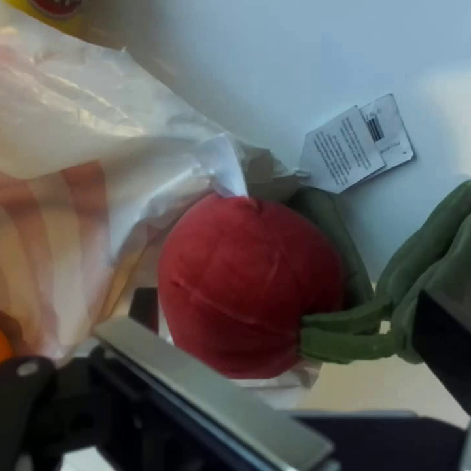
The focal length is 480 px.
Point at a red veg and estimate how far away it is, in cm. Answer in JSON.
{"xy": [248, 275], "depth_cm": 18.0}
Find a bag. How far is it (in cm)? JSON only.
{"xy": [6, 197], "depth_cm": 24.3}
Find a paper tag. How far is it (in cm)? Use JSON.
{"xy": [346, 150], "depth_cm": 22.5}
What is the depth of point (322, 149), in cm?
22.6
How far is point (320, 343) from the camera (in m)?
0.184
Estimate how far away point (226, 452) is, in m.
0.078
